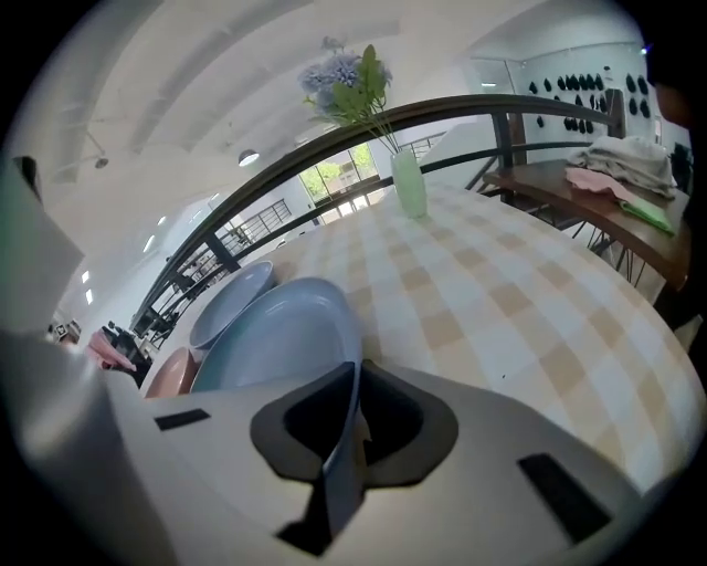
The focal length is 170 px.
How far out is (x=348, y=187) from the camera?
7100 mm

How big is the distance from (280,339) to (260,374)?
0.044 metres

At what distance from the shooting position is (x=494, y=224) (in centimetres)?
19.9

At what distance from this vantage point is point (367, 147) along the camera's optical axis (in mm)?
5894

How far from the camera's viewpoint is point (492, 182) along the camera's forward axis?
1.332 ft

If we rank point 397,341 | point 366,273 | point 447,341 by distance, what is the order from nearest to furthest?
1. point 447,341
2. point 397,341
3. point 366,273

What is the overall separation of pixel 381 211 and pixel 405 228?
0.500 feet

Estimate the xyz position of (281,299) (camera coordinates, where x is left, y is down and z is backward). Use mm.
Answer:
(93, 23, -194)

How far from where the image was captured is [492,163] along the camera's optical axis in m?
1.538

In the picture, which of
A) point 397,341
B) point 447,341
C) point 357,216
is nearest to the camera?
point 447,341

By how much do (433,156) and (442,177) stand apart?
27.6 cm

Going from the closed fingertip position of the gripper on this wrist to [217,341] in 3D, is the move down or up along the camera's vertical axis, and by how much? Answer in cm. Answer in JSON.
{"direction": "down", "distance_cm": 2.4}

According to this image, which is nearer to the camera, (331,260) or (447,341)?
(447,341)

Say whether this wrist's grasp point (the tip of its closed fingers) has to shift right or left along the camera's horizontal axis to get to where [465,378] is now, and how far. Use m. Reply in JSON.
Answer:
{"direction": "right", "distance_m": 0.082}

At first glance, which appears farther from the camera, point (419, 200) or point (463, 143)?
point (463, 143)

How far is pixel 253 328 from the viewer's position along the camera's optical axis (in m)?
0.188

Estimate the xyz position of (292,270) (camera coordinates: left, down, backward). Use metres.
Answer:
(0.145, -0.022, -0.360)

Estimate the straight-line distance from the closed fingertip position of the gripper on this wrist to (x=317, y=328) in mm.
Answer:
61

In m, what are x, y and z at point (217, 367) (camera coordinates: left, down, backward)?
(0.170, 0.106, -0.154)

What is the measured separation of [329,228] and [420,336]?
42.7cm

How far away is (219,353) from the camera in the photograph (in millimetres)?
162

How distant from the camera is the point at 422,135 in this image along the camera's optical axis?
12.308 feet

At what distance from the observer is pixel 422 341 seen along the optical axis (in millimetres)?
130

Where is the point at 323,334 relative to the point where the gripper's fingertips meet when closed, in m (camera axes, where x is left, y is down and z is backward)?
(0.025, -0.001, -0.047)

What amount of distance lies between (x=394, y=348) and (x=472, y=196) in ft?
1.182

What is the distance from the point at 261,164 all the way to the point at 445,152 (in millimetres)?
6329

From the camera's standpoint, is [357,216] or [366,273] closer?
[366,273]
